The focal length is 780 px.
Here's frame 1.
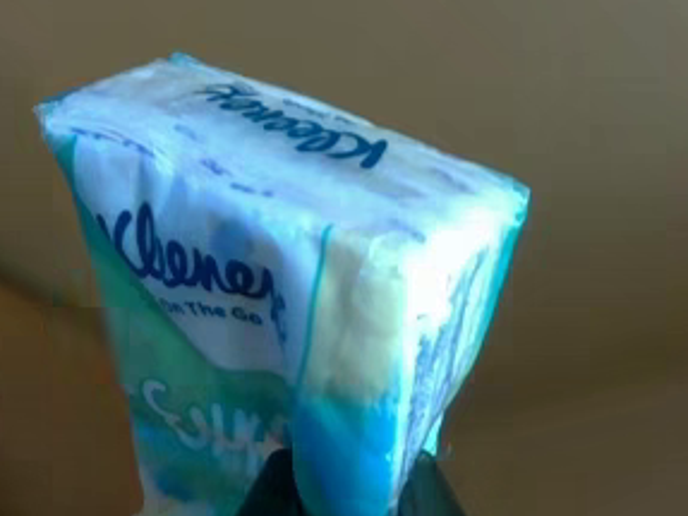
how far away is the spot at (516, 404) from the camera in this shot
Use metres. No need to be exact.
About 0.61 m.
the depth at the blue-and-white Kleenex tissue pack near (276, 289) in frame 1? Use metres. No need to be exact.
About 0.08 m.
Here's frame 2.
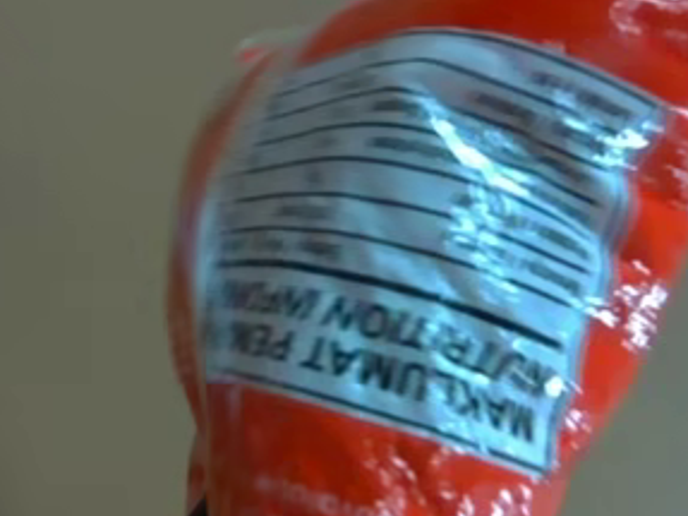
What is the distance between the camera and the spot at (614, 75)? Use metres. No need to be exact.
About 0.07 m.
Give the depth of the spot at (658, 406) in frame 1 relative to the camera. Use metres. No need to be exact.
About 0.58 m.
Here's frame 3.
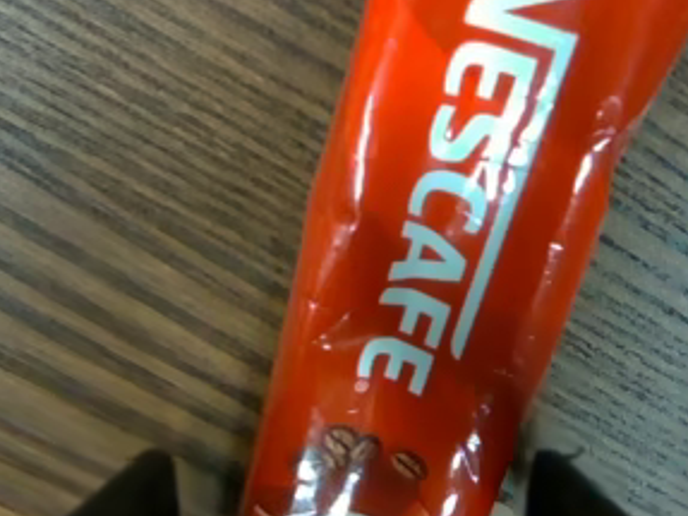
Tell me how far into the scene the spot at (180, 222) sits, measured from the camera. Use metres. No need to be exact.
About 0.09 m.
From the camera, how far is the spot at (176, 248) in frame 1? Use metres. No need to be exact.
About 0.08 m.
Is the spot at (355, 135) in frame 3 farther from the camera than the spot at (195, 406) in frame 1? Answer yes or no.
No.
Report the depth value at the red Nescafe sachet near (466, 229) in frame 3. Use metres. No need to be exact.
About 0.08 m.
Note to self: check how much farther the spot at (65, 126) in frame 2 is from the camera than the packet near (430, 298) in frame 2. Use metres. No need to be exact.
About 0.31 m.
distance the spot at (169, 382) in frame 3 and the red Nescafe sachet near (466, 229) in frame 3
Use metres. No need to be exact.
About 0.04 m.
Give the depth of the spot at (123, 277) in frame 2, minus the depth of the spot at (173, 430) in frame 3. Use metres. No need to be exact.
0.30 m.
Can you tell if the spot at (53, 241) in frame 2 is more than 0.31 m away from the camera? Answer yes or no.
Yes.
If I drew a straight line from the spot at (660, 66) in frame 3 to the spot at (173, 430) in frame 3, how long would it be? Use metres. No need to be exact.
About 0.07 m.
